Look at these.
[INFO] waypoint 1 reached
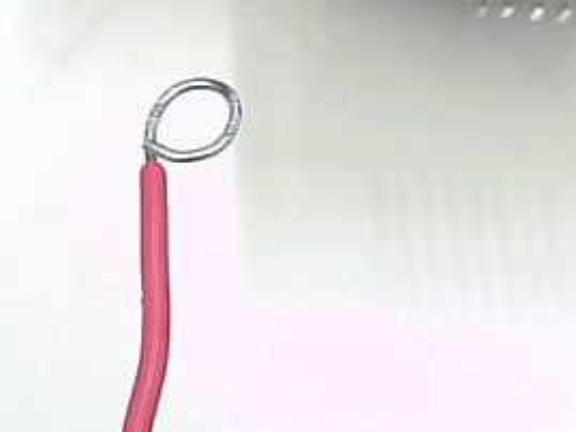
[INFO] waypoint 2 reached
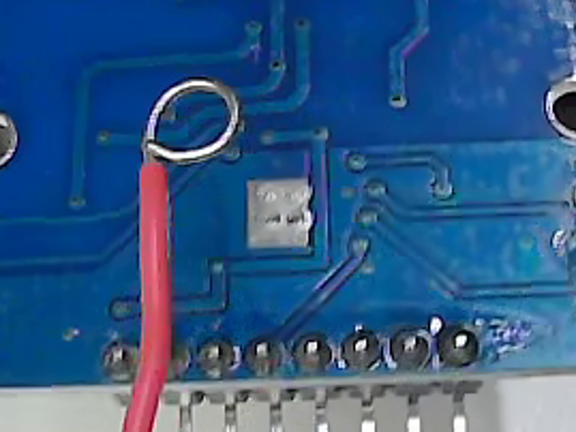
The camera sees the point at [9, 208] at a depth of 17.3cm.
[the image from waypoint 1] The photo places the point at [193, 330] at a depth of 31.5cm.
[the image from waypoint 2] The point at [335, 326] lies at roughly 16.2cm from the camera.
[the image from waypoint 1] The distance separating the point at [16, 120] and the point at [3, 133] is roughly 0.5cm.
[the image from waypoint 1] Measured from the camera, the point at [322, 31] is 36.0cm away.
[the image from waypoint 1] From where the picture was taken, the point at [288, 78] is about 35.2cm away.
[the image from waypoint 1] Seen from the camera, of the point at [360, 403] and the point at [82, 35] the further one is the point at [82, 35].
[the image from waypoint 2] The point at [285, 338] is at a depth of 16.2cm.
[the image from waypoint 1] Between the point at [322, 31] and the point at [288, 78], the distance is 1.7cm.
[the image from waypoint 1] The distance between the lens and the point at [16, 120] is 34.4cm.
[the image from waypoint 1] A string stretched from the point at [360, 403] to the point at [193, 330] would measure 3.9cm.
